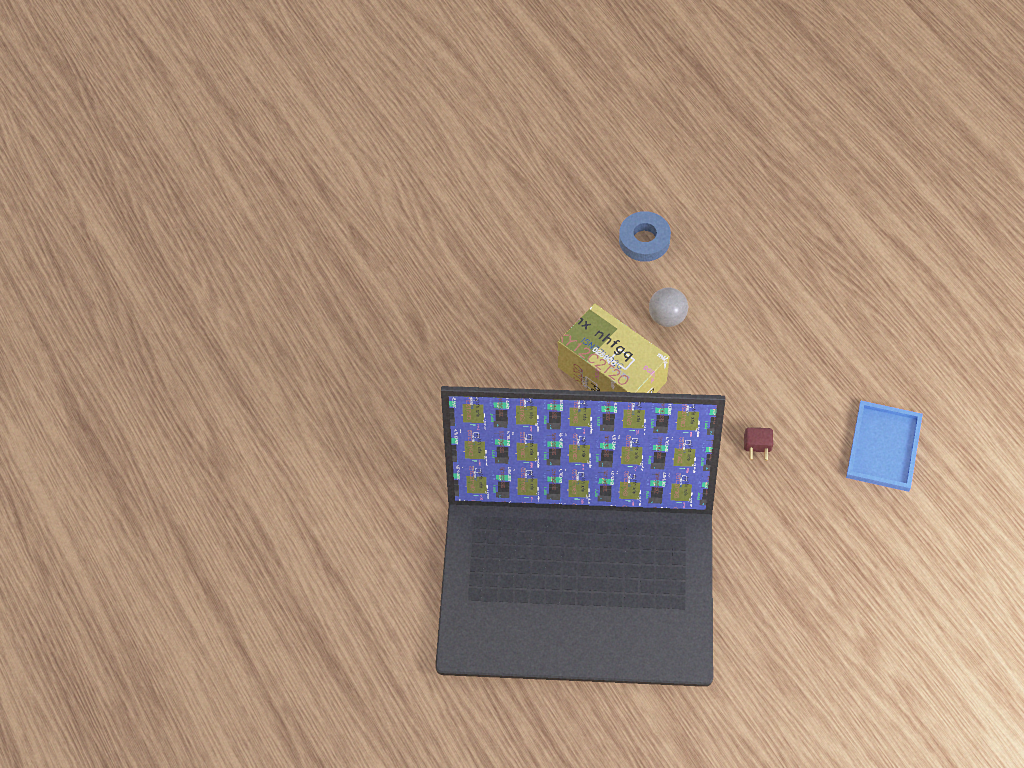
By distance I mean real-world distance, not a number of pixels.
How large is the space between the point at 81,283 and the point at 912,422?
1.134 meters

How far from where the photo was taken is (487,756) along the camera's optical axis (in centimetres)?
178.2

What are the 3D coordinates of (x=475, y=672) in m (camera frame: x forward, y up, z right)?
(1.818, -0.342, -0.043)

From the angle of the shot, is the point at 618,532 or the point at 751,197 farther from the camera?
the point at 751,197

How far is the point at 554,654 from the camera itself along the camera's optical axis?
1.825m

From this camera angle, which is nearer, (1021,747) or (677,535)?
(1021,747)

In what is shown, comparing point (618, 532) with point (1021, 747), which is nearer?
point (1021, 747)

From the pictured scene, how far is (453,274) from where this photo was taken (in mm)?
2102

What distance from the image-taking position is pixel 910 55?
88.91 inches

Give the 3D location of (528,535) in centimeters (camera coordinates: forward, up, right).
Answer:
(189.9, -18.8, 2.0)

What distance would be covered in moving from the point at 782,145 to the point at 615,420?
607mm

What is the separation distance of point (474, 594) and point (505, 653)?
0.084 metres

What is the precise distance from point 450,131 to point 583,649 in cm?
80.6

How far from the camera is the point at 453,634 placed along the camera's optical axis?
72.50 inches

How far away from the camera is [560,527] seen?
6.241 ft

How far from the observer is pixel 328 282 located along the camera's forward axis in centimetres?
210.2

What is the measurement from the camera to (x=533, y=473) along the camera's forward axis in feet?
6.143
